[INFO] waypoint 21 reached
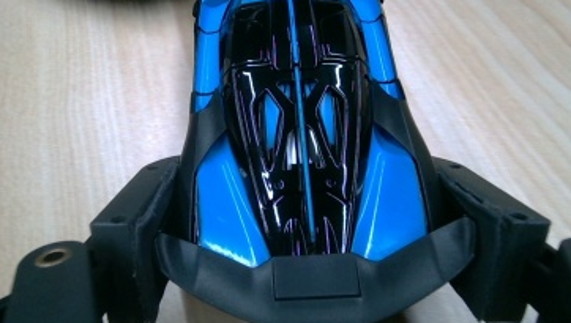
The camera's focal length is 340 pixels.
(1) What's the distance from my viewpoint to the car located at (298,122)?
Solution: 76 mm.
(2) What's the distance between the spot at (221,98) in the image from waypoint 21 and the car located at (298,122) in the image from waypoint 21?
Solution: 20 mm.
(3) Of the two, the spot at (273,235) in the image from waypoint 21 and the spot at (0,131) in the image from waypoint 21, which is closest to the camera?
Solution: The spot at (273,235) in the image from waypoint 21.
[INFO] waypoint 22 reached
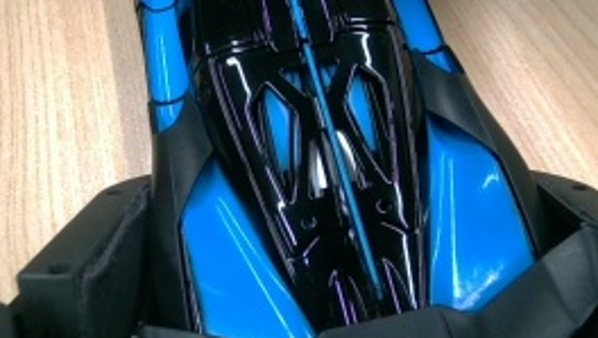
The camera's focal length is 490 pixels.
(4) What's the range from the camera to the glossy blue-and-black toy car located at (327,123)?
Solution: 78 mm.
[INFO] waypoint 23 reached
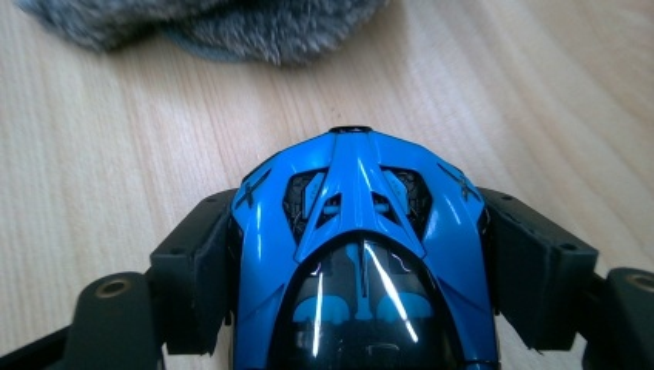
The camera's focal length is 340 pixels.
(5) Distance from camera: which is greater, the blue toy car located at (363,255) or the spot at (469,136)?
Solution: The spot at (469,136).
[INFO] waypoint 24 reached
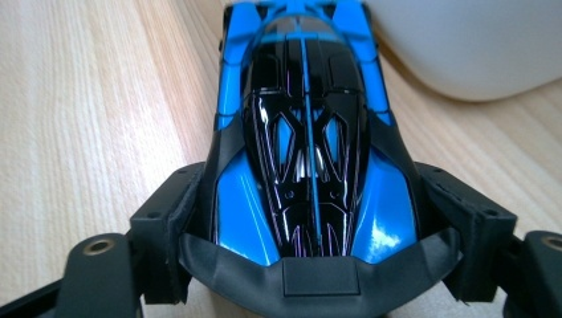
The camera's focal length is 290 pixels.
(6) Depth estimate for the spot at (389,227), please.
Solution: 71 mm.
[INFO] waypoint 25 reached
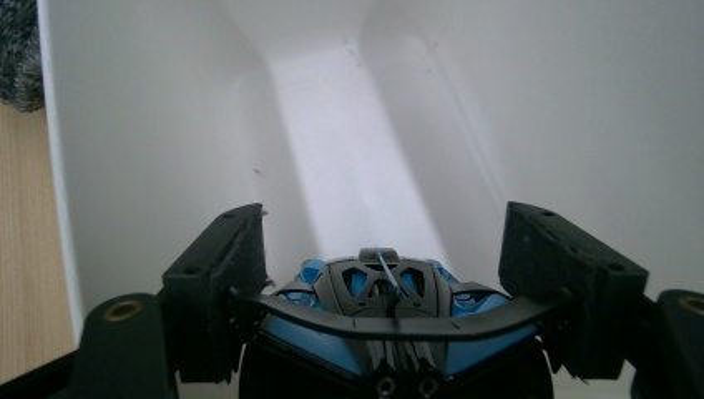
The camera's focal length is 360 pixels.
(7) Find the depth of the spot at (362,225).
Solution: 231 mm.
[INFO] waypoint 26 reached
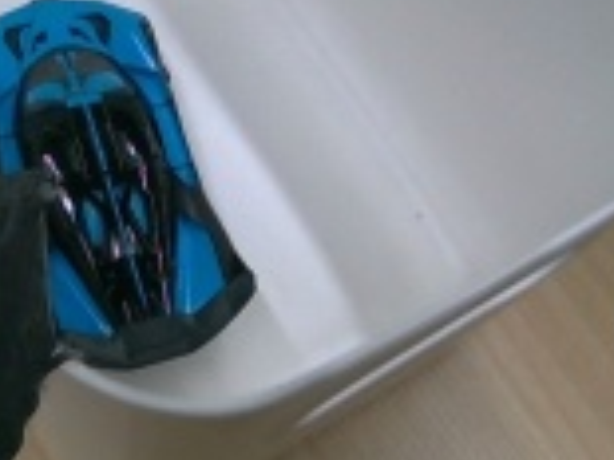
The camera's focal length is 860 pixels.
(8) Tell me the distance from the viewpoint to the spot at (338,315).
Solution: 307 mm.
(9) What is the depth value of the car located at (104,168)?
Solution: 271 mm.
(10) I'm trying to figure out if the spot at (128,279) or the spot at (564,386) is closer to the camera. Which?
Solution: The spot at (128,279).
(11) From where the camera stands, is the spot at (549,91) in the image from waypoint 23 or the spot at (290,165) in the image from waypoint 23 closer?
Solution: The spot at (290,165) in the image from waypoint 23.
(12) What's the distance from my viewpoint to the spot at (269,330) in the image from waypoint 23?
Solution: 68 mm.
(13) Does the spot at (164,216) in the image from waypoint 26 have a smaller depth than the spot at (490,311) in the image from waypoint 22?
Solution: No.
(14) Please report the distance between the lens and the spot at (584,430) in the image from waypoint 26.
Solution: 310 mm.
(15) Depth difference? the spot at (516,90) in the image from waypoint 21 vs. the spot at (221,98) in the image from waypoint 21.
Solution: 51 mm.
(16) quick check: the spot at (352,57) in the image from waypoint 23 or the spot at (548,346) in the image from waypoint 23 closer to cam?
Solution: The spot at (548,346) in the image from waypoint 23.
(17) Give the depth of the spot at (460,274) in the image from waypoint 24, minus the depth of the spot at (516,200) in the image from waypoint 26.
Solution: -239 mm.
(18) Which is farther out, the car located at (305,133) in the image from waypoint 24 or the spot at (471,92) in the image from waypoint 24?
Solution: The spot at (471,92) in the image from waypoint 24.
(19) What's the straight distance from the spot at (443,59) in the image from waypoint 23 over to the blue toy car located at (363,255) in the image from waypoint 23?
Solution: 93 mm.
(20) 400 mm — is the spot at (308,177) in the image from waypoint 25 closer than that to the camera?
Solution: Yes.
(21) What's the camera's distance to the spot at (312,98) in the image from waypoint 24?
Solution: 80 mm.
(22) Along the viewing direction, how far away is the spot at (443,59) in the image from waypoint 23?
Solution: 127 mm.
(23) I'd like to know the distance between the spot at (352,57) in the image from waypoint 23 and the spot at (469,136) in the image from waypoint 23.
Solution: 52 mm.
